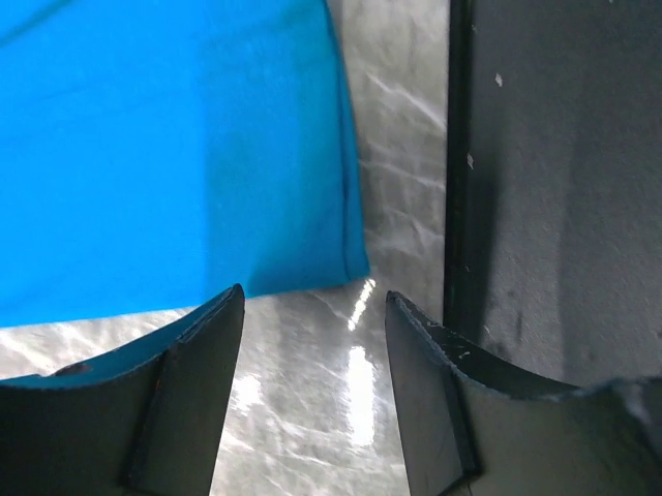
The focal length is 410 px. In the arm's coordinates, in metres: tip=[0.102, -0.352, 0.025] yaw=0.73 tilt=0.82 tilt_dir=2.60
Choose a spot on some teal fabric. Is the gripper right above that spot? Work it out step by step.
Teal fabric: pixel (180, 164)
Where the gripper would land: (325, 291)
Error right in the image ≈ -0.064 m
Error up in the image ≈ 0.050 m
Image right, in the arm's axes = (cos(yaw), sin(yaw)) = (cos(0.73), sin(0.73)) = (0.745, 0.667)
Image up, in the arm's axes = (-sin(yaw), cos(yaw)) = (-0.667, 0.745)
Move = error right · image right + error up · image up = -0.064 · (0.745, 0.667) + 0.050 · (-0.667, 0.745) = (-0.081, -0.005) m
Target = tip + move = (0.102, -0.352) + (-0.081, -0.005) = (0.021, -0.357) m
Length of the move = √((-0.081)² + (-0.005)²) = 0.081 m
Lined up (within 0.02 m)? 0.081 ≥ 0.02, so no
